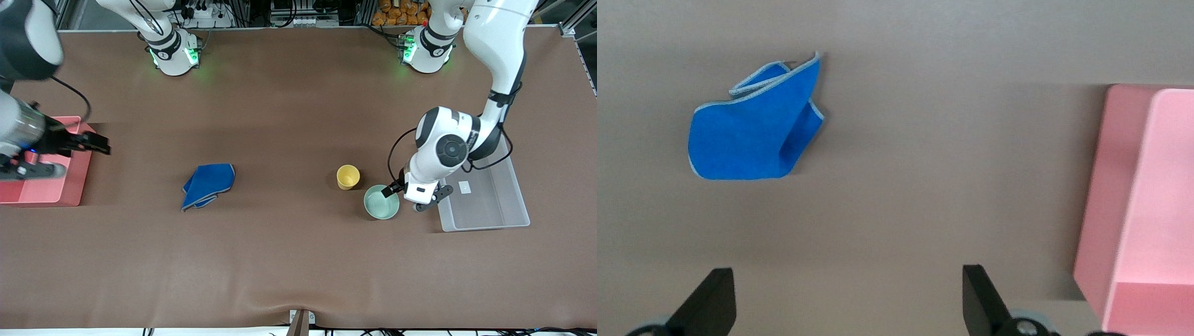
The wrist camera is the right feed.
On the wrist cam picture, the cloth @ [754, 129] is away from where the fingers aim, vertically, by 2 cm up.
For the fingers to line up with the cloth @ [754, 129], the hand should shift 14 cm left.
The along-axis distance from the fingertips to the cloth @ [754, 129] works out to 34 cm.
